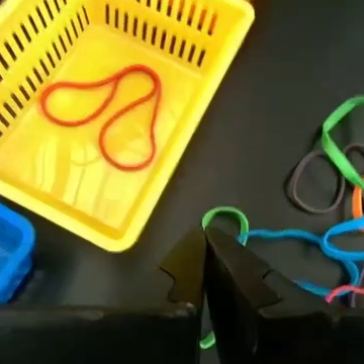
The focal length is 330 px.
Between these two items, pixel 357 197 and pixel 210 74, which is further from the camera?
pixel 357 197

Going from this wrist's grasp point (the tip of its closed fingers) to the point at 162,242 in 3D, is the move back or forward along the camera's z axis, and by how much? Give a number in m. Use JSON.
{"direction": "forward", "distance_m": 0.079}

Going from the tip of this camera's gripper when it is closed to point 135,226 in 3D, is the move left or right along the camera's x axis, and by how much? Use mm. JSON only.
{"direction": "left", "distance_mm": 25}

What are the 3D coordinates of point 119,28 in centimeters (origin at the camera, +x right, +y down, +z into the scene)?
(-4.3, -10.5, 22.3)

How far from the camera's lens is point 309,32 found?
0.851 feet

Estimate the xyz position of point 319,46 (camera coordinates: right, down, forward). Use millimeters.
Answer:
(107, -105, 257)

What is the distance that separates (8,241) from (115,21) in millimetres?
157

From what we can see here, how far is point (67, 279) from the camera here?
17.5 cm

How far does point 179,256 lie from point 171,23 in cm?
17.2

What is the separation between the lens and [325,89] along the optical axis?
0.243 meters

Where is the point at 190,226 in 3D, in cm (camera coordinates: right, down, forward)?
(0.5, 2.7, 19.4)

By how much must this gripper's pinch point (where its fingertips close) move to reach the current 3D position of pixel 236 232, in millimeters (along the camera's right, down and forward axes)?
(26, 10, 88)

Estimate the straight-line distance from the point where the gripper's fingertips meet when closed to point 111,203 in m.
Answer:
0.091

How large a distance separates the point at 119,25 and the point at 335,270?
0.210 meters

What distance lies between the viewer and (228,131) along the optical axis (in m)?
0.220

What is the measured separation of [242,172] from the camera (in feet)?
0.693

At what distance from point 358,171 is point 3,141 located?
0.744 ft

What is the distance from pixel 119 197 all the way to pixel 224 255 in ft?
0.383

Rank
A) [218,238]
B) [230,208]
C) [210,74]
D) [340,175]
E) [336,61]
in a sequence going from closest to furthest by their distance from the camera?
[218,238], [210,74], [230,208], [340,175], [336,61]

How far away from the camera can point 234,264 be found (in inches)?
3.05

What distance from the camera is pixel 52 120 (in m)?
0.199

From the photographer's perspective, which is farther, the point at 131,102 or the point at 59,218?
the point at 131,102

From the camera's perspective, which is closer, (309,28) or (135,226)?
(135,226)

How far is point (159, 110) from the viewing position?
0.697 ft

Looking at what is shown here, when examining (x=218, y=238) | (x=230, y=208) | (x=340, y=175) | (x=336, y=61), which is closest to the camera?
(x=218, y=238)

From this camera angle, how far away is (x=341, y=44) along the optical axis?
0.854ft

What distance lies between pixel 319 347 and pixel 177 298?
0.028 metres
